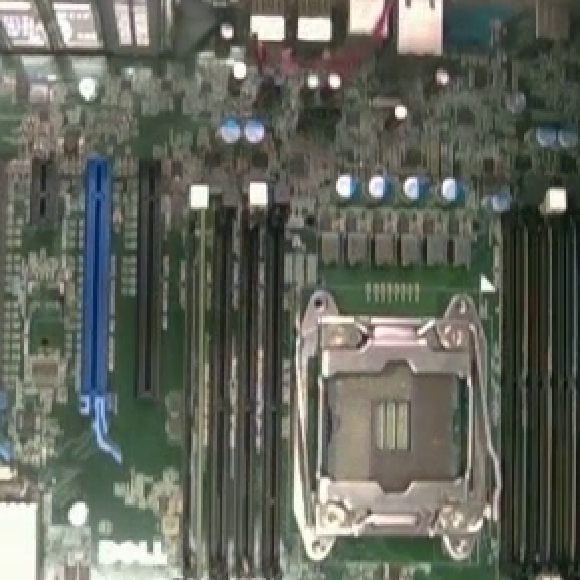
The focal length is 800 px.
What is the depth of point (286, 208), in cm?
30.0
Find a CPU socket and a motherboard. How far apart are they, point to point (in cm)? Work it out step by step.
CPU socket: at (393, 436), depth ≈ 30.9 cm
Motherboard: at (262, 325), depth ≈ 31.0 cm
Gap in the image plane ≈ 6.7 cm
Depth gap = 31.0 - 30.9 = 0.1 cm
Distance = √(gap in the image plane² + depth gap²) = √(6.7² + 0.1²) = 6.7 cm
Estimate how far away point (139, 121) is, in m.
0.31
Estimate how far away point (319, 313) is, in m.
0.31
